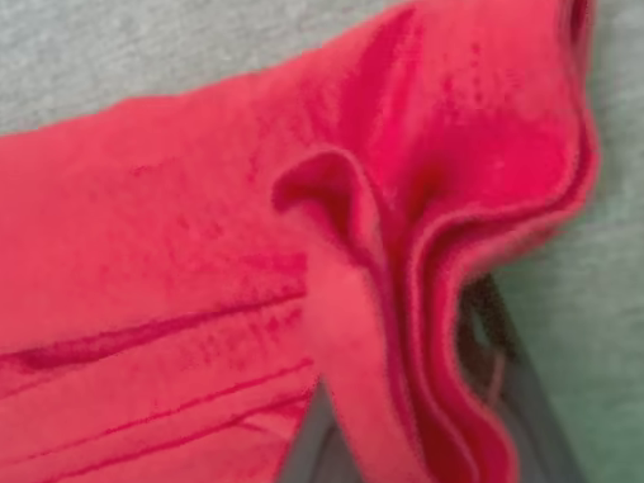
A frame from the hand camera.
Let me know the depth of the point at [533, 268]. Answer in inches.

3.5 in

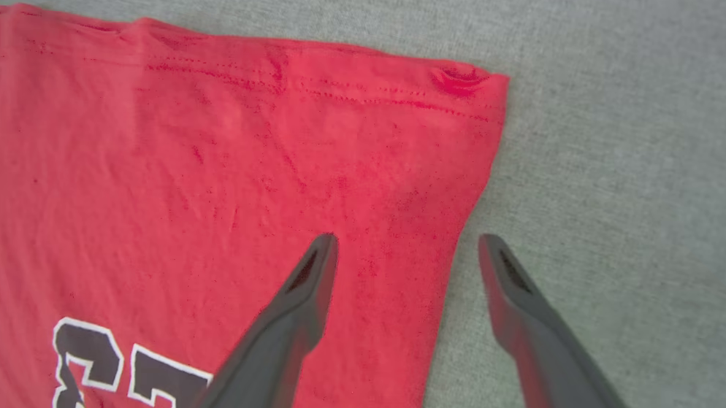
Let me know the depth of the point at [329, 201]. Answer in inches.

5.7 in

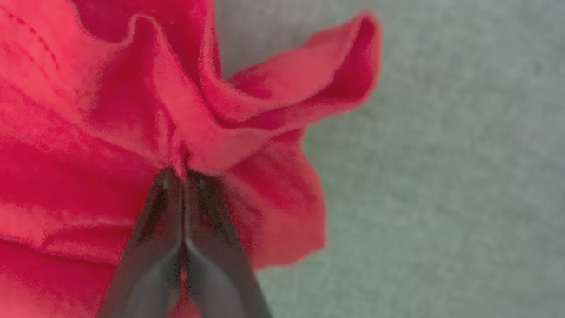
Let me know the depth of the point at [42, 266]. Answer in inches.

3.9 in

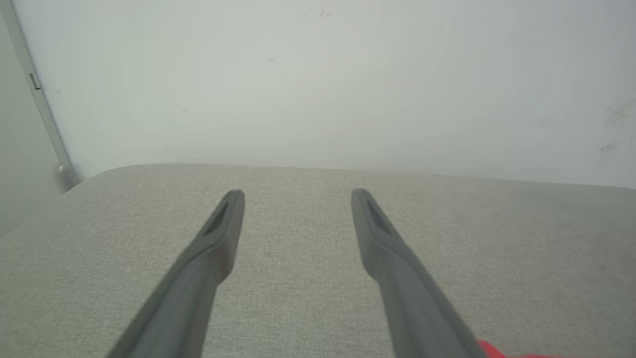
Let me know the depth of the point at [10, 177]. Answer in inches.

21.3 in

